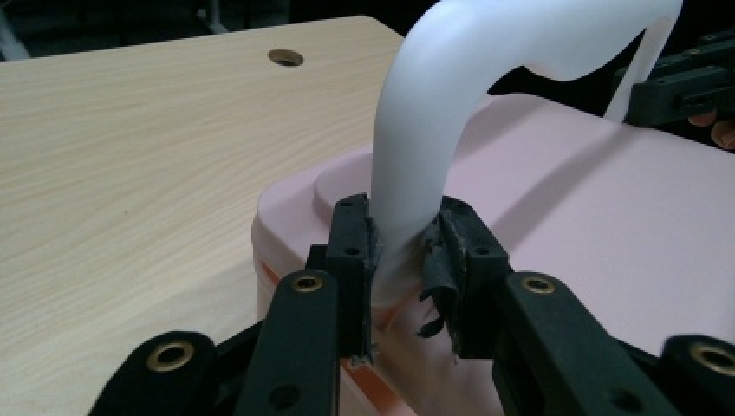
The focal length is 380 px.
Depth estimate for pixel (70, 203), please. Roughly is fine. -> 29 centimetres
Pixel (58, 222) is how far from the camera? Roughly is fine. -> 28 centimetres
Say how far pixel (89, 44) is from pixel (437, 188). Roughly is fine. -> 190 centimetres
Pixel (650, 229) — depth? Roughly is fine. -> 15 centimetres
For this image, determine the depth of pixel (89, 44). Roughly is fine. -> 148 centimetres
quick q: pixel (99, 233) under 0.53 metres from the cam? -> yes
